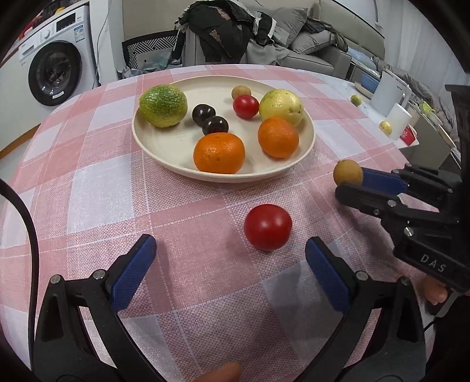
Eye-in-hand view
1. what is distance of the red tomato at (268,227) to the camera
around 10.1 centimeters
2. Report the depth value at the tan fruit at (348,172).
around 11.7 centimeters
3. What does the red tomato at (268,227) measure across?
around 3.0 centimeters
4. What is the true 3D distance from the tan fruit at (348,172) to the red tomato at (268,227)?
around 7.8 centimeters
